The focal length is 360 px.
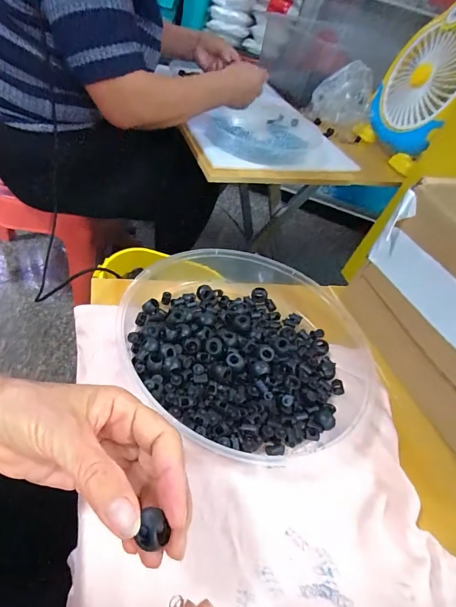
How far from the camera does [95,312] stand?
0.346 metres

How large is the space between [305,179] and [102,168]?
0.390m

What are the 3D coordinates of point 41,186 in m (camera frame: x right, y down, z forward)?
(-0.400, -0.243, 0.698)

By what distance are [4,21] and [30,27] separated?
0.051 m

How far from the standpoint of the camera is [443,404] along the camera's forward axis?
369 mm

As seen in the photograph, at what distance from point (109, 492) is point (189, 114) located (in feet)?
2.075

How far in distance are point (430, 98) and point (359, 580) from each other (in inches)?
33.74

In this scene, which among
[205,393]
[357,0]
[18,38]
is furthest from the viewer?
[357,0]

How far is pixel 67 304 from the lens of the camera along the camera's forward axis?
0.973 meters

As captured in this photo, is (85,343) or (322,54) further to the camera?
(322,54)

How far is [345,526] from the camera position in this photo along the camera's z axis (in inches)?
10.93

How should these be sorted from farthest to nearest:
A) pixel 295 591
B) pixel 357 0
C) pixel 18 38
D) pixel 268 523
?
1. pixel 357 0
2. pixel 18 38
3. pixel 268 523
4. pixel 295 591

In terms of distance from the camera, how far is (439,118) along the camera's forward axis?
30.14 inches

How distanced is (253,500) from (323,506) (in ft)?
0.177

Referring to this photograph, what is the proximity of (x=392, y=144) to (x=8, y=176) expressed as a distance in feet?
2.660

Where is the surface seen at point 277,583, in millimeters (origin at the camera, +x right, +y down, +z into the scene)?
(28, 185, 234)

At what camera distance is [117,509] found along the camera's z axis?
0.151 meters

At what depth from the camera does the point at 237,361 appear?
32.7 centimetres

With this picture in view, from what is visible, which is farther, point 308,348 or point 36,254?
point 36,254

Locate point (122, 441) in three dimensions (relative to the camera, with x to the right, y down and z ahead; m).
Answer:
(-0.063, 0.081, 0.194)

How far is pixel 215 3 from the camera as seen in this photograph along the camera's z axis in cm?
144.9

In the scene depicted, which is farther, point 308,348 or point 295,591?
point 308,348

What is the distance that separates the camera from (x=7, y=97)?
0.580 meters
